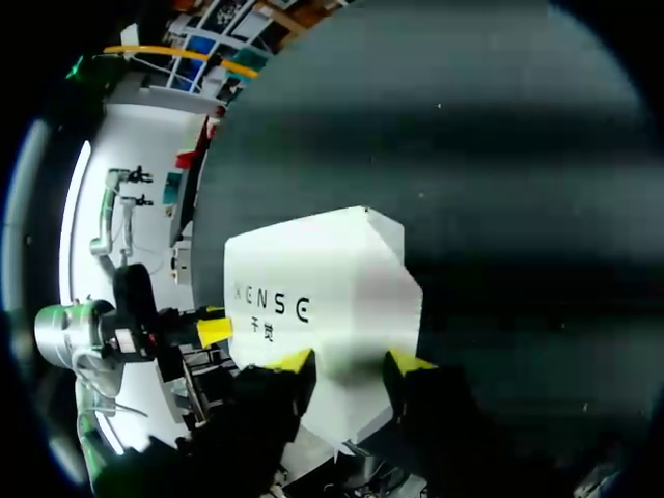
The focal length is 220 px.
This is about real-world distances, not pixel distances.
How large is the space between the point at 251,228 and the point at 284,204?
0.271ft

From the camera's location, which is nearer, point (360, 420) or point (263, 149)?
point (360, 420)

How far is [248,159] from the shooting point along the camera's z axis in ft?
1.015

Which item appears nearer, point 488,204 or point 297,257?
point 488,204

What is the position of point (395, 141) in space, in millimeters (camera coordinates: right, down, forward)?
(36, -92, 139)

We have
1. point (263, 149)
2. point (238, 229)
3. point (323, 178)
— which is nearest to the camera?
point (323, 178)

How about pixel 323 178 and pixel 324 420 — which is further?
pixel 323 178

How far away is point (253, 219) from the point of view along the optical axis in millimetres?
272

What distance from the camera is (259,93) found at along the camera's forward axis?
13.01 inches

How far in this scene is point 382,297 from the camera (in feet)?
0.376

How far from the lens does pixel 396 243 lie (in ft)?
0.426

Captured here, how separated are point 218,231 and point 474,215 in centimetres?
43.8

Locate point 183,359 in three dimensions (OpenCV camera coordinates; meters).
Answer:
(-1.393, 0.792, 1.330)

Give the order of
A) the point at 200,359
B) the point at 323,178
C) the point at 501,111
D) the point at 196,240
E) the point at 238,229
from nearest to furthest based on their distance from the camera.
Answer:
the point at 501,111
the point at 323,178
the point at 238,229
the point at 196,240
the point at 200,359

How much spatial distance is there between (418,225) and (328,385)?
11.3 cm

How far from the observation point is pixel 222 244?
0.359 meters

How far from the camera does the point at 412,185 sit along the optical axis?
132 millimetres

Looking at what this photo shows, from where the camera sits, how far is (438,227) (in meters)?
0.121

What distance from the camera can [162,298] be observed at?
208.3 centimetres

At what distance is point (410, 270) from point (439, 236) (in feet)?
0.092

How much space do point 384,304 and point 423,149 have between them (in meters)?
0.104

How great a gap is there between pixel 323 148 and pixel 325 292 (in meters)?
0.145

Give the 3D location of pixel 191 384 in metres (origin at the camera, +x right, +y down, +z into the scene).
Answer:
(-1.178, 0.894, 1.148)
